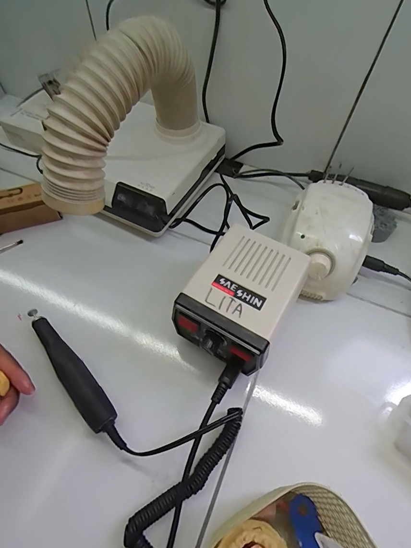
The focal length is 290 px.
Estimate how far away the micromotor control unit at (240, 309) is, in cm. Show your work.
Edge pixels: (268, 237), (209, 353)
Actual size ≈ 14.1 cm
Size in pixels = sqrt((268 - 209)^2 + (353 - 237)^2) = 130 px
Distance from the camera = focal length * actual size / size in pixels = 290 * 14.1 / 130 = 31.5 cm
